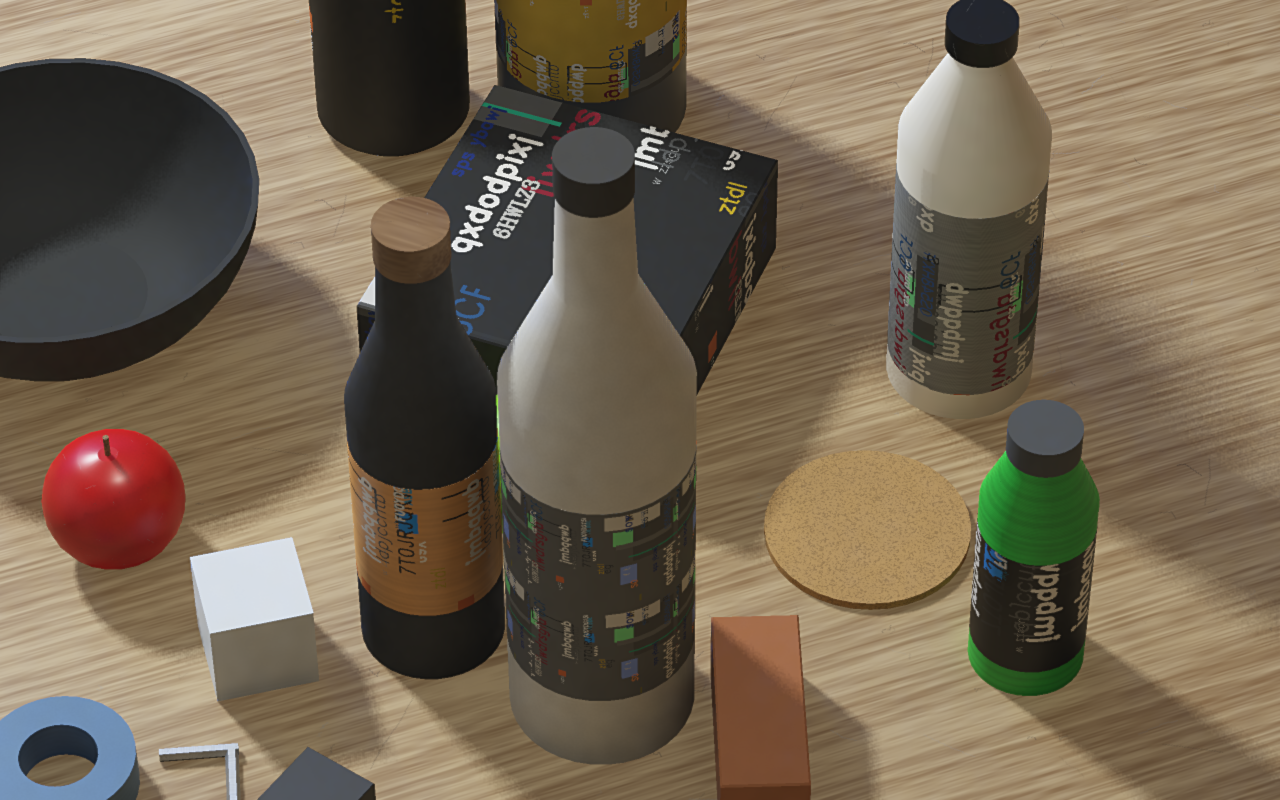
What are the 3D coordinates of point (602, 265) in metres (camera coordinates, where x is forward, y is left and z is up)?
(1.618, 0.014, 0.049)

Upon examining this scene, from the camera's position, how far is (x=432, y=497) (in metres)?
1.741

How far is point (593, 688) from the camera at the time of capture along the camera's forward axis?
1754 mm

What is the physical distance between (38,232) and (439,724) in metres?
0.342

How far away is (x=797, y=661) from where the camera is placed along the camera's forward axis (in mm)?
1779

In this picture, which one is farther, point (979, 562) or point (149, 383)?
point (149, 383)

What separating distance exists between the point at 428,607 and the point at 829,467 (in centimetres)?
20.6

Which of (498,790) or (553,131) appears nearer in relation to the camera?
(498,790)

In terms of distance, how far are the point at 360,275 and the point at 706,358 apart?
16.8cm

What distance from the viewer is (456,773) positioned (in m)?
1.786

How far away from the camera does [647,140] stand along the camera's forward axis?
1.964 m

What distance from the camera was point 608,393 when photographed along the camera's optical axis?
5.401 feet

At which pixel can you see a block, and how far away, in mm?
[255,619], 1787 mm

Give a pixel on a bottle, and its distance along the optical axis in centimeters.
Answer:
[423,461], 172.6 centimeters

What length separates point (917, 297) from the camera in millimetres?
1880

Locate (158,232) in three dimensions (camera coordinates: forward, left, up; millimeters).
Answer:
(1992, 217, 75)

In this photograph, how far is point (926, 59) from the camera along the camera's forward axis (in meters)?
2.084

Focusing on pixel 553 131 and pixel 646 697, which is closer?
pixel 646 697

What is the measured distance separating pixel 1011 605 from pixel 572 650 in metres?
0.180
